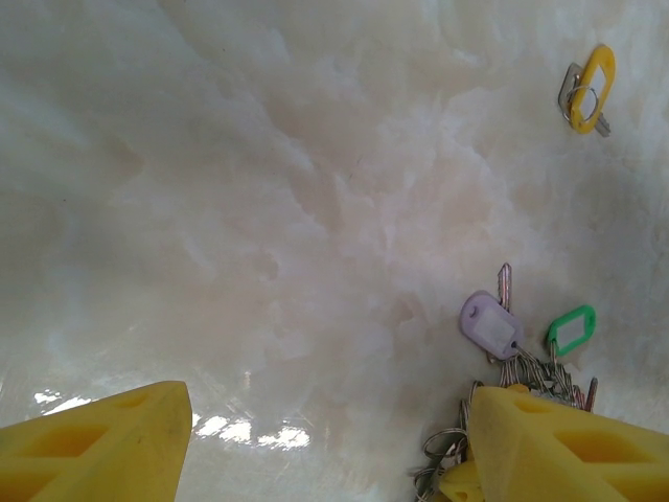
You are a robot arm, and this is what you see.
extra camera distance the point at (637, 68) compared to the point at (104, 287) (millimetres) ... 115
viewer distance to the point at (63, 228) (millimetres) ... 109
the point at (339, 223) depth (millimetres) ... 152
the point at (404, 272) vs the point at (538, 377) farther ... point at (538, 377)
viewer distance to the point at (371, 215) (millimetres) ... 158
